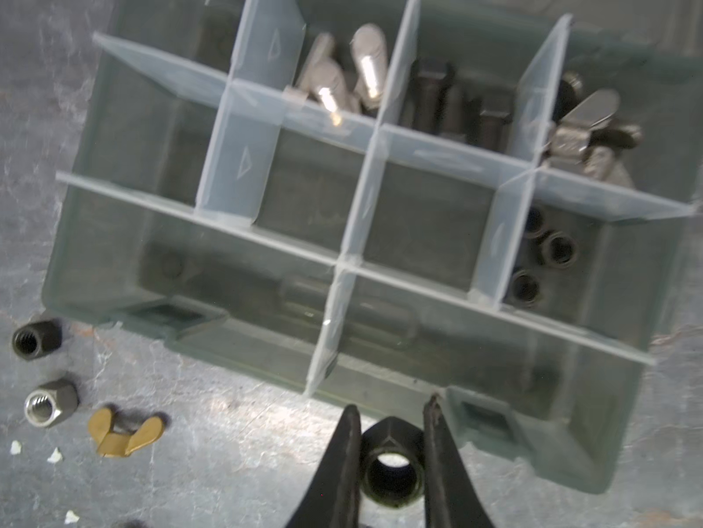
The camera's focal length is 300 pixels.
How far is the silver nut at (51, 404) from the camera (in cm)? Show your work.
Real size ≈ 2.6 cm
Edge pixels: (42, 384), (59, 422)
Size in the image = √((59 − 42)² + (422 − 384)²) = 42 px
Distance = focal length × real size ÷ size in the image = 300 × 2.6 ÷ 42 = 18.6 cm
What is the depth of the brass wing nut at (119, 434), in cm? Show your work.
Real size ≈ 4.6 cm
Edge pixels: (87, 429), (156, 440)
Size in the image = √((156 − 87)² + (440 − 429)²) = 70 px
Distance = focal length × real size ÷ size in the image = 300 × 4.6 ÷ 70 = 19.7 cm
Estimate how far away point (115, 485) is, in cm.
20.4
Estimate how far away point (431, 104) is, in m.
0.17
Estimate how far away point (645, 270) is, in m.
0.15
